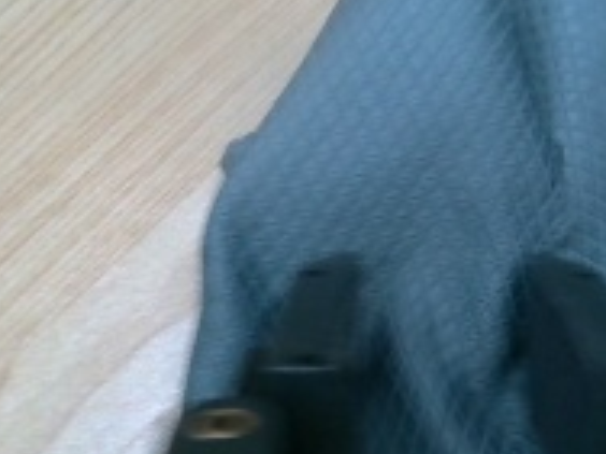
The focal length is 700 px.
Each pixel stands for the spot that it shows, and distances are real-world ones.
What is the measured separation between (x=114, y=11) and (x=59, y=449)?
9.3 cm

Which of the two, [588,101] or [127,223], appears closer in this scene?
[588,101]

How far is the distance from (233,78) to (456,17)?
0.057 metres

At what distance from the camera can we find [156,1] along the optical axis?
15.9cm

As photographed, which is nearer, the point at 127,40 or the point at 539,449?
the point at 539,449

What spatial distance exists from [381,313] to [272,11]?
80mm

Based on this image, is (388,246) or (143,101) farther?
(143,101)

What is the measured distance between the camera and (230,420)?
2.75 inches

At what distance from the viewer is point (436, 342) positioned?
0.091m

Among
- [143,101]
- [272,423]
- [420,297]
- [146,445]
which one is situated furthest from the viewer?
[143,101]

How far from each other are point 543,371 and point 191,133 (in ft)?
0.288

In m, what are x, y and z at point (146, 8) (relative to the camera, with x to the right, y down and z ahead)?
(-0.033, -0.047, 0.159)

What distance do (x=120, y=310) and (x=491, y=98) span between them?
77 mm

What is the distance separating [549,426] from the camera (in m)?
0.078

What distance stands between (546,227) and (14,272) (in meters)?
0.102

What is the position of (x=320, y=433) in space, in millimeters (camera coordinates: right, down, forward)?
(2, 22, 73)

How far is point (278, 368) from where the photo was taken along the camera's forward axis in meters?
0.073

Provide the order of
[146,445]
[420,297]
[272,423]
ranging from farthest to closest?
[146,445]
[420,297]
[272,423]

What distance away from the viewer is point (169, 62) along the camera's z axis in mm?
152

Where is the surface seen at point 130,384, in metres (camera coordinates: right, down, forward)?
(-0.030, 0.028, 0.127)

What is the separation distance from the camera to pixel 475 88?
9.9 centimetres

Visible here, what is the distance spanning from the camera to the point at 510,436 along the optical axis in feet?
0.277

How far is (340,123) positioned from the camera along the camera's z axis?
10.0 cm
